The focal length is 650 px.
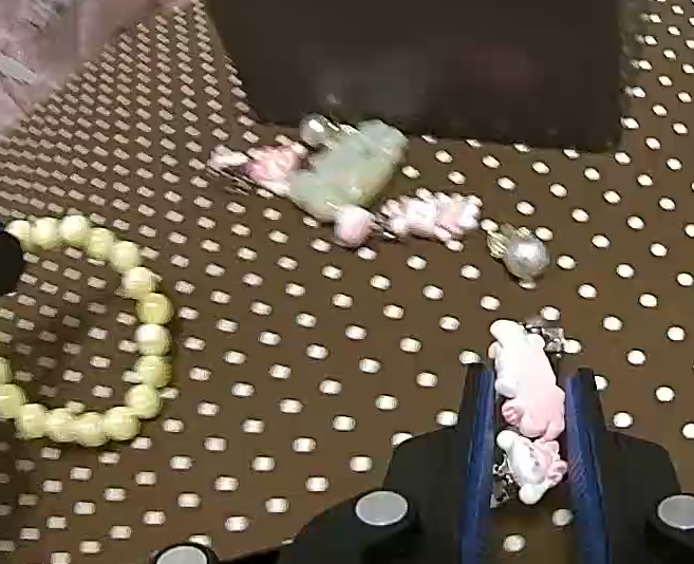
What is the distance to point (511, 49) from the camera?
0.17 m

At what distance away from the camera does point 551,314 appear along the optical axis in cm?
16.2

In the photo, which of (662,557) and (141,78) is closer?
(662,557)

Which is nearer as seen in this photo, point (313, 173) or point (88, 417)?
point (88, 417)

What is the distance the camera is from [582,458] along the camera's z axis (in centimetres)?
8.3

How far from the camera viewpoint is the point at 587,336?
15.4cm

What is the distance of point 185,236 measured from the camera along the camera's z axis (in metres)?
0.23

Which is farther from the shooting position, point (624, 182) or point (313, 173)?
point (313, 173)

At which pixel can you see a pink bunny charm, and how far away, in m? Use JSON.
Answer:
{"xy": [528, 382], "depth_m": 0.119}

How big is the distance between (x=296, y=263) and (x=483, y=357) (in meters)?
0.07

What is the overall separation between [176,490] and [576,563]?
10.3cm

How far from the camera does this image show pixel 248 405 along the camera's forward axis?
6.90 inches

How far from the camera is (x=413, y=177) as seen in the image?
20.8 cm

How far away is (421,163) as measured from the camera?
21.1cm

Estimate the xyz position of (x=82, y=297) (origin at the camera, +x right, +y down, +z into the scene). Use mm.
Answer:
(-98, 7, 225)

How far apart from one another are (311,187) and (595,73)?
0.10 meters

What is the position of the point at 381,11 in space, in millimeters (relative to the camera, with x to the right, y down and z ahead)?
(8, -80, 183)

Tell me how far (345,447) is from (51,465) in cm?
9.9
